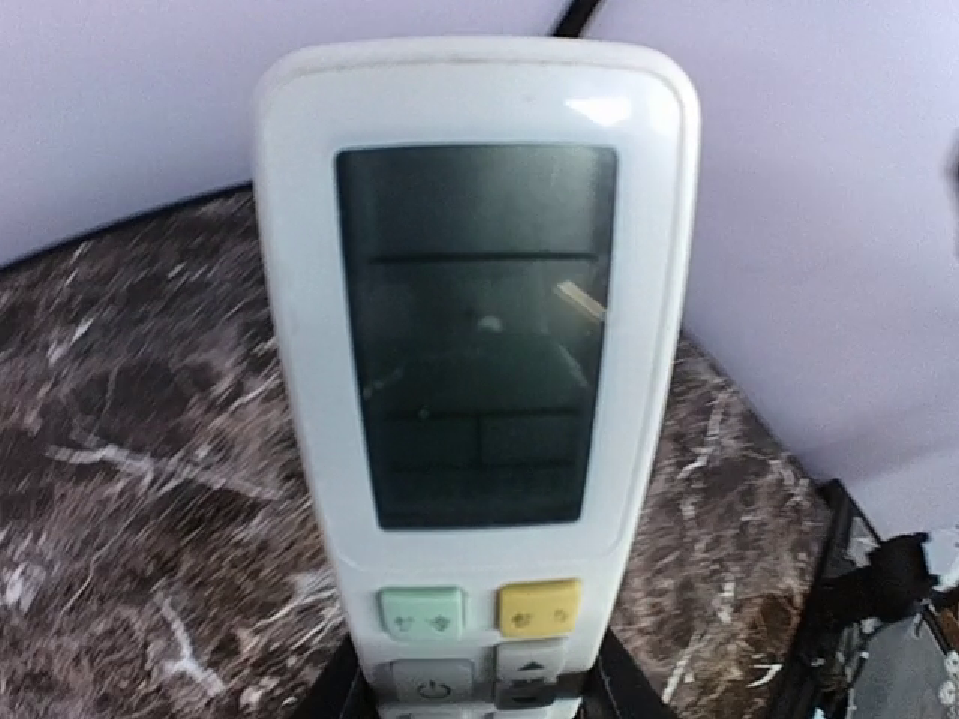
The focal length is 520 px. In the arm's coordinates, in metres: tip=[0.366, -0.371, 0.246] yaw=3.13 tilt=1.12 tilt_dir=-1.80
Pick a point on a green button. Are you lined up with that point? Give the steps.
Green button: pixel (414, 613)
Going straight down, the gripper lands at: (479, 633)
Offset right in the image ≈ -0.024 m
Offset up in the image ≈ -0.002 m
Image right, in the arm's axes = (cos(yaw), sin(yaw)) = (cos(3.13), sin(3.13)) = (-1.000, 0.012)
Image up, in the arm's axes = (-sin(yaw), cos(yaw)) = (-0.012, -1.000)
Move = offset right × image right + offset up × image up = -0.024 × (-1.000, 0.012) + (-0.002) × (-0.012, -1.000) = (0.024, 0.002) m
Goal = tip + move = (0.366, -0.371) + (0.024, 0.002) = (0.390, -0.369) m
Length of the move = √(0.024² + 0.002²) = 0.024 m
Lined up (within 0.02 m)? 0.024 ≥ 0.02, so no
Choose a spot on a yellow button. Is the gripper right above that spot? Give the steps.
Yellow button: pixel (537, 610)
Going straight down, the gripper lands at: (479, 633)
Offset right in the image ≈ -0.009 m (measured parallel to the ground, though from here the point appears right of the landing spot)
Offset up in the image ≈ -0.002 m
Image right, in the arm's axes = (cos(yaw), sin(yaw)) = (cos(3.13), sin(3.13)) = (-1.000, 0.012)
Image up, in the arm's axes = (-sin(yaw), cos(yaw)) = (-0.012, -1.000)
Move = offset right × image right + offset up × image up = -0.009 × (-1.000, 0.012) + (-0.002) × (-0.012, -1.000) = (0.009, 0.002) m
Goal = tip + move = (0.366, -0.371) + (0.009, 0.002) = (0.375, -0.369) m
Length of the move = √(0.009² + 0.002²) = 0.009 m
Lined up (within 0.02 m)? 0.009 < 0.02, so yes
